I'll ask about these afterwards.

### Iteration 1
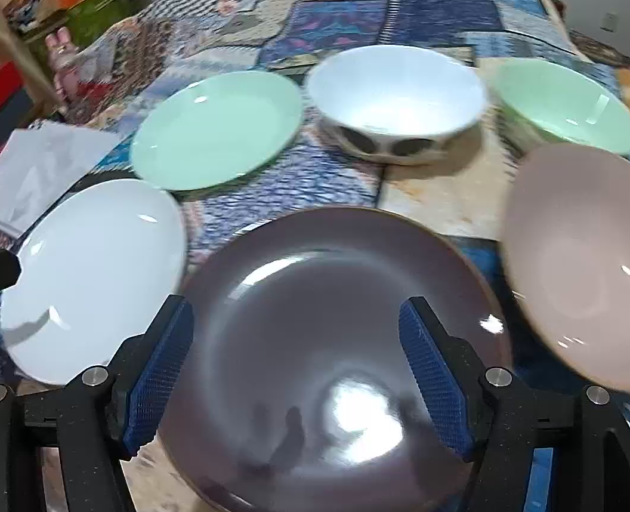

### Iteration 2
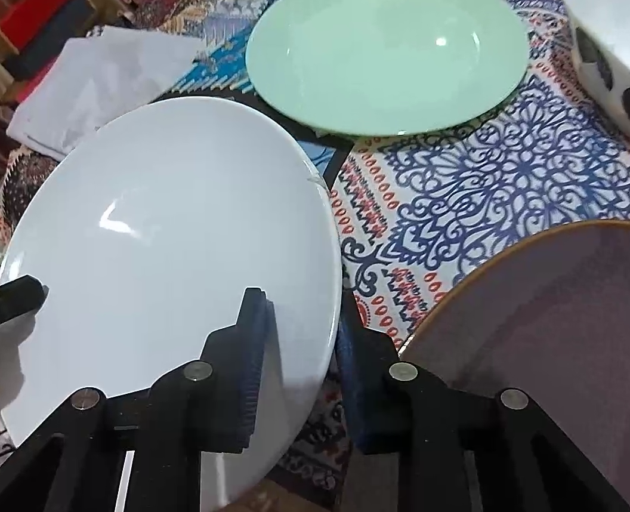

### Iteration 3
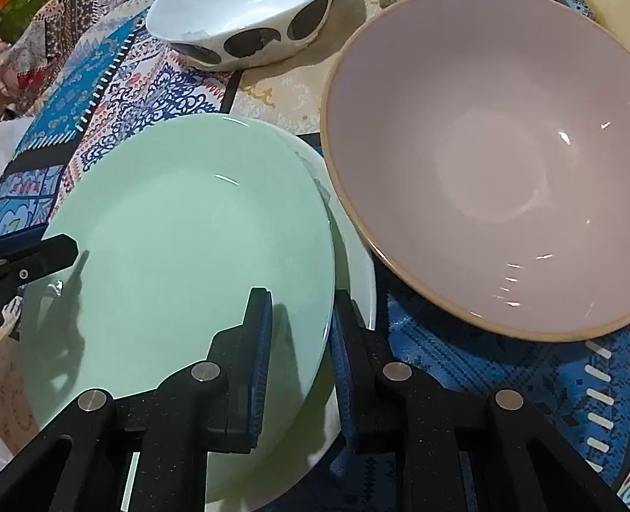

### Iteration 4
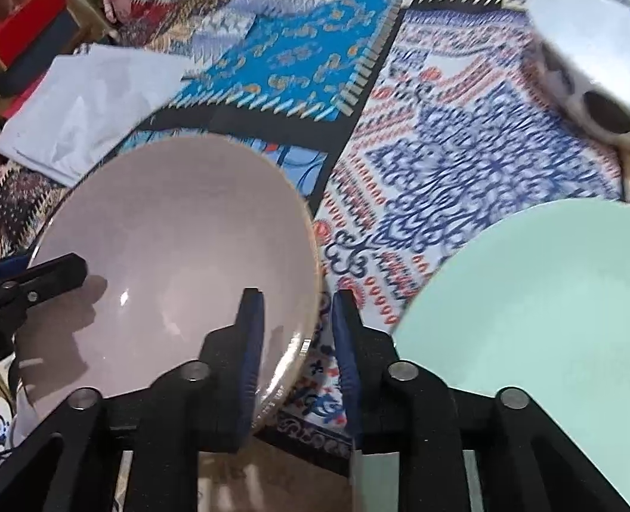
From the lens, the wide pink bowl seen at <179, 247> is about 7 inches away.
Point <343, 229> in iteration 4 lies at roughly 7 inches from the camera.
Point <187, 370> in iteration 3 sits 3 inches from the camera.
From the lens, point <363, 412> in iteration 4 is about 3 inches away.
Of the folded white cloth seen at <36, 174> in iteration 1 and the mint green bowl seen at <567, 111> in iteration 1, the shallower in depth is the mint green bowl.
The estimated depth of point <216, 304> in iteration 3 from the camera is 5 inches.
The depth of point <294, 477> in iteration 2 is 5 inches.
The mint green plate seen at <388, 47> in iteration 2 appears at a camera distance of 8 inches.
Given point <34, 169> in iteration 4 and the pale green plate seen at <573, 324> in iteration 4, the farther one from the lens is point <34, 169> in iteration 4.
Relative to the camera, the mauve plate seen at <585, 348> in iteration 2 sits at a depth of 4 inches.
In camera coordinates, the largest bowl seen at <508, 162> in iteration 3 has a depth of 6 inches.
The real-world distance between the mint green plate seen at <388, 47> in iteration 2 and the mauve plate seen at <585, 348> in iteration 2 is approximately 8 inches.
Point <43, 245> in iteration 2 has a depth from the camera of 7 inches.
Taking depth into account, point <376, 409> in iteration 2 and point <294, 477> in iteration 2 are 3 inches apart.
